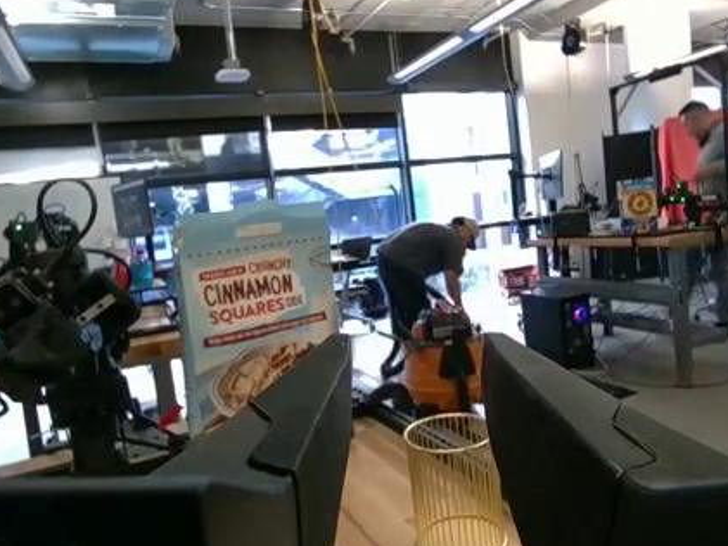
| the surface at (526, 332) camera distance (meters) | 3.51 |
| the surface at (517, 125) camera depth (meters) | 4.99 |
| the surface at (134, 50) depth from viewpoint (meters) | 4.12 |
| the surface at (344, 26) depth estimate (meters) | 4.67 |
